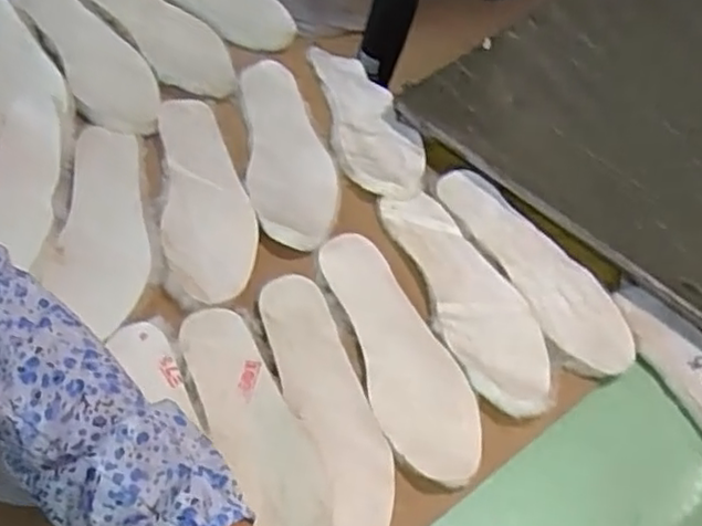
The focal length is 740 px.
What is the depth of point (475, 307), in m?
0.726
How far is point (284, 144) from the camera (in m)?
0.798
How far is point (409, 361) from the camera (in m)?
0.682
